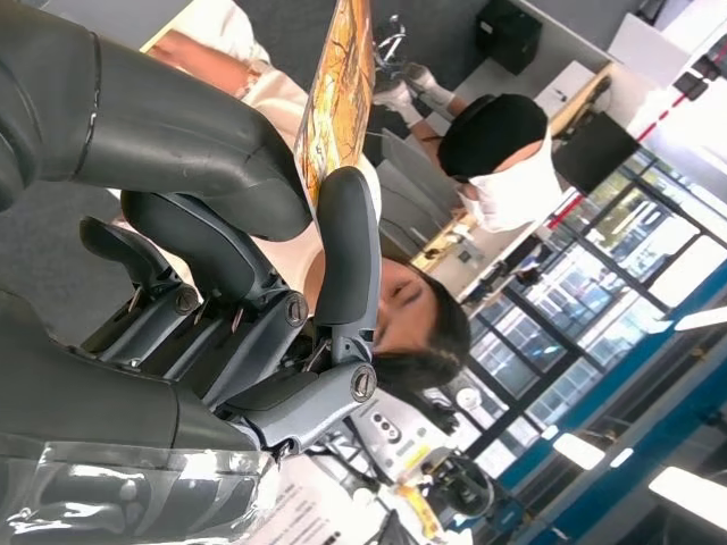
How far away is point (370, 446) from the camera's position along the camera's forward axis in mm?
1901

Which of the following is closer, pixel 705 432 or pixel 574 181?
pixel 574 181

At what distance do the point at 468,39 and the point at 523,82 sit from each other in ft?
1.36

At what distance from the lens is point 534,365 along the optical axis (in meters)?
6.39

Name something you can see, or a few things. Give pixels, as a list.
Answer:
- card (337, 102)

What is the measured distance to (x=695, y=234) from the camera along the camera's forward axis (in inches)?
230.77

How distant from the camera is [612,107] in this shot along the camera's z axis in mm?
2709

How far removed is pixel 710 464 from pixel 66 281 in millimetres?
3944

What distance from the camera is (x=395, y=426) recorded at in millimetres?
1877

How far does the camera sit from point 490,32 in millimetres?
2741

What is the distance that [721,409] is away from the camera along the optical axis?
12.087 feet

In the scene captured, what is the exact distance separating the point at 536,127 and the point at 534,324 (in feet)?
16.35

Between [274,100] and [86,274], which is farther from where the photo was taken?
[86,274]

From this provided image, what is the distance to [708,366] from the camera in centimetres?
377.4

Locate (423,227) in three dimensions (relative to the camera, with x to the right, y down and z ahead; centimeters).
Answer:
(31.4, -24.1, 266.6)

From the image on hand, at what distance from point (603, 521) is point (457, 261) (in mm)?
2292

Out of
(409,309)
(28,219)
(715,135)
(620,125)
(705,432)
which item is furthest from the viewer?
(715,135)

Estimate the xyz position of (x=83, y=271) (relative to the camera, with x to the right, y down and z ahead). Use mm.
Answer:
(-1102, -3, 1847)
